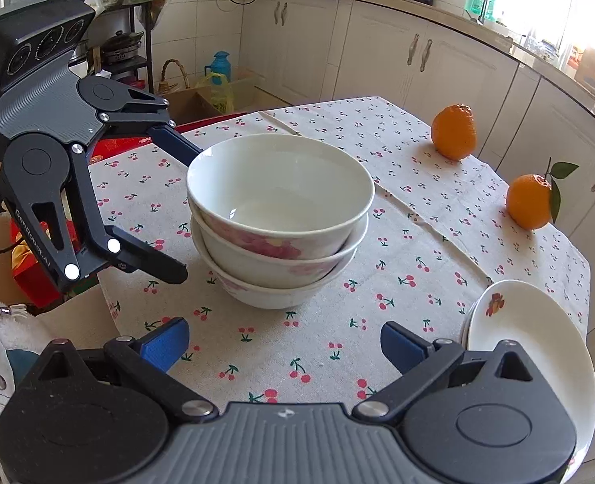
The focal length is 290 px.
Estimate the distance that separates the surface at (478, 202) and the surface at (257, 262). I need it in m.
0.361
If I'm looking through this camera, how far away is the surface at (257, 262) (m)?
0.144
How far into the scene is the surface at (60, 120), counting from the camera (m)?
0.121
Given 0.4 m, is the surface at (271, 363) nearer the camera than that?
Yes.
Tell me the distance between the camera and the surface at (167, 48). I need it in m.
1.344
